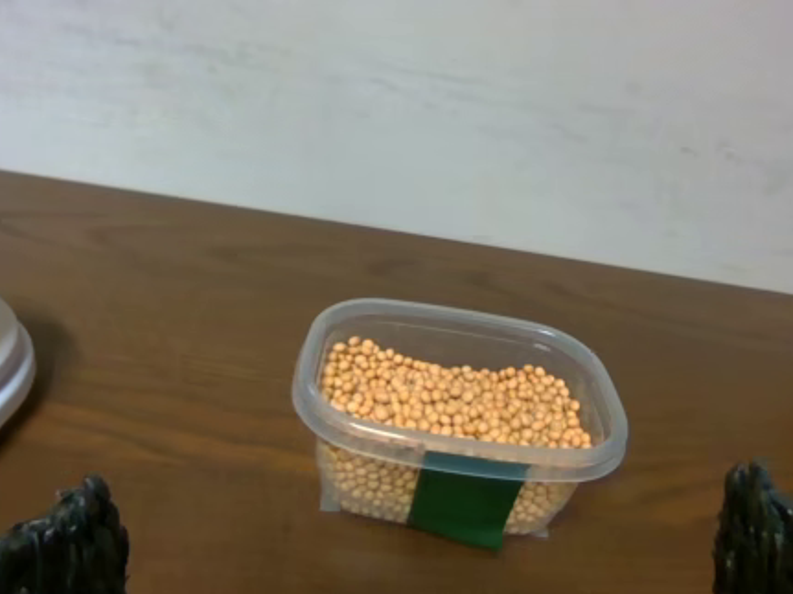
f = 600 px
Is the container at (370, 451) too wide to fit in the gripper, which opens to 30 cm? nope
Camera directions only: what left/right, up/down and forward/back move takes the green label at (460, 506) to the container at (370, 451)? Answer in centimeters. 4.0 cm to the left / 3.1 cm up / 2.8 cm back
